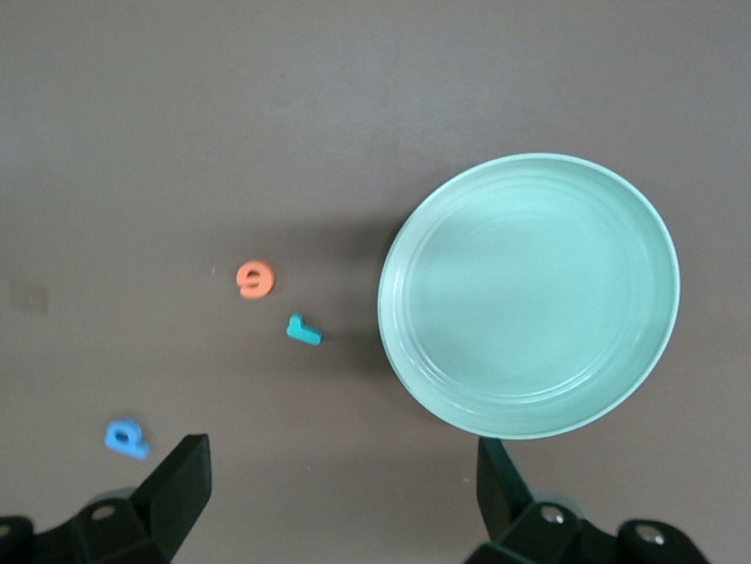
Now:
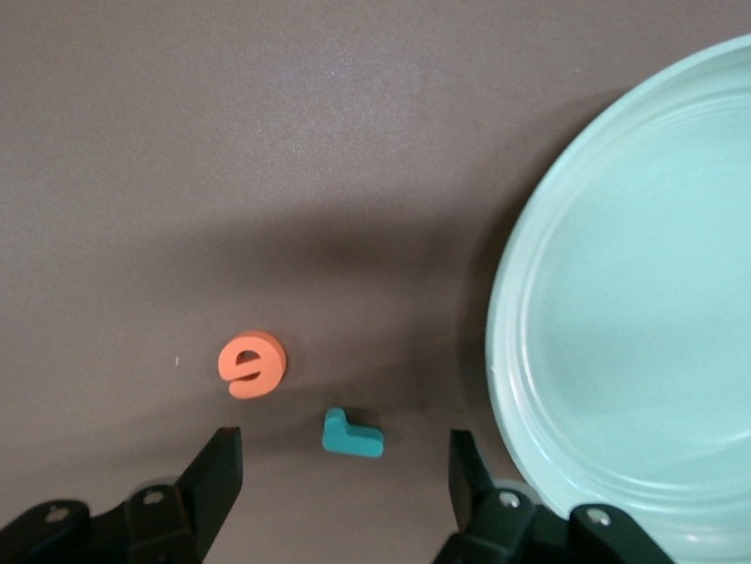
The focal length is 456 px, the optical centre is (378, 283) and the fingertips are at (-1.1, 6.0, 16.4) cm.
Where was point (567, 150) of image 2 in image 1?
[436, 191]
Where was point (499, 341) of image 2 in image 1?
[387, 290]
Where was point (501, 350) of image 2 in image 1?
[389, 296]
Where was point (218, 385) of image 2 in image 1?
[234, 287]
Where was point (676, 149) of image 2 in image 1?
[505, 201]
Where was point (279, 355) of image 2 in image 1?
[271, 276]
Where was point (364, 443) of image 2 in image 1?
[310, 335]
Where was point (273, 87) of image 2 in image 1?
[291, 130]
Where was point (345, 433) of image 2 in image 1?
[300, 327]
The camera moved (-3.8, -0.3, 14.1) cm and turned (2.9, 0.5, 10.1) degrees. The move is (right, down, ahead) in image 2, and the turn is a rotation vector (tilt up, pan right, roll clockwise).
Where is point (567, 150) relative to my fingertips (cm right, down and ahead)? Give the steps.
Match in image 1: (436, 191)
Lens distortion: small
With the camera's turn undone = (436, 191) rotated by (-2.9, -0.5, -10.1) degrees = (417, 206)
Disparity in x = 417 - 567 = -150 px
Pixels from centre = 417 - 378 = 39 px
Depth = (focal length · move right - pixels from centre · move ahead) / disparity = (456 · (-3.8) - 39 · 14.1) / (-150) = (-1732.8 - 549.9) / (-150) = -2282.7 / (-150) = 15.2 cm
Right of the camera = (x - centre x) · depth / focal length = (567 - 378) · 15.2 / 456 = 6.3 cm
Down from the camera = (y - centre y) · depth / focal length = (150 - 283) · 15.2 / 456 = -4.4 cm
Offset = (right, down, depth) - fingertips = (6.3, -4.4, 15.2) - (-1.1, 6.0, 16.4) = (7.4, -10.4, -1.2) cm
Between the fingers? no
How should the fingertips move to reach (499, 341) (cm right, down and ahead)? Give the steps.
Match in image 1: (387, 290)
Lens distortion: small
With the camera's turn undone = (387, 290) rotated by (-2.9, -0.5, -10.1) degrees = (386, 312)
Disparity in x = 386 - 499 = -113 px
Pixels from centre = 386 - 378 = 8 px
Depth = (focal length · move right - pixels from centre · move ahead) / disparity = (456 · (-3.8) - 8 · 14.1) / (-113) = (-1732.8 - 112.8) / (-113) = -1845.6 / (-113) = 16.3 cm
Right of the camera = (x - centre x) · depth / focal length = (499 - 378) · 16.3 / 456 = 4.3 cm
Down from the camera = (y - centre y) · depth / focal length = (341 - 283) · 16.3 / 456 = 2.1 cm
Offset = (right, down, depth) - fingertips = (4.3, 2.1, 16.3) - (-1.1, 6.0, 16.4) = (5.4, -3.9, -0.1) cm
Between the fingers? no
